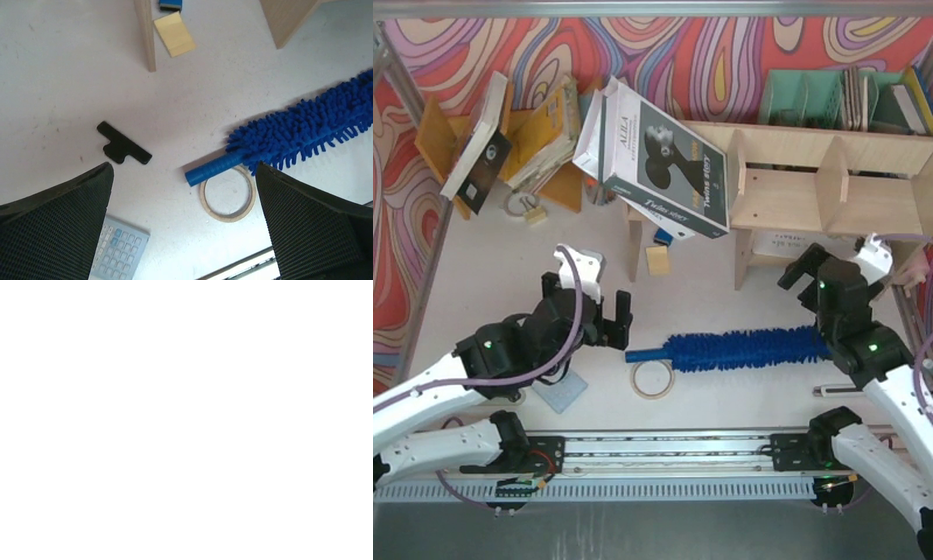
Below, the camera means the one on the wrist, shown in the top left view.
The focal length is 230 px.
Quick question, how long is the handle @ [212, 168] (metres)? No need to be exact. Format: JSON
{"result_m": 0.09}
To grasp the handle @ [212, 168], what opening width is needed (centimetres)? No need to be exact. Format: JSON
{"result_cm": 2}
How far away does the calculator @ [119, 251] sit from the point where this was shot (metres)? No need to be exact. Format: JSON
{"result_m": 0.33}
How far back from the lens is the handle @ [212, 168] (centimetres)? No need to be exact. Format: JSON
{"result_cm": 35}
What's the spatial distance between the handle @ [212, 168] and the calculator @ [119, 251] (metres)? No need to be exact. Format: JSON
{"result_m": 0.18}
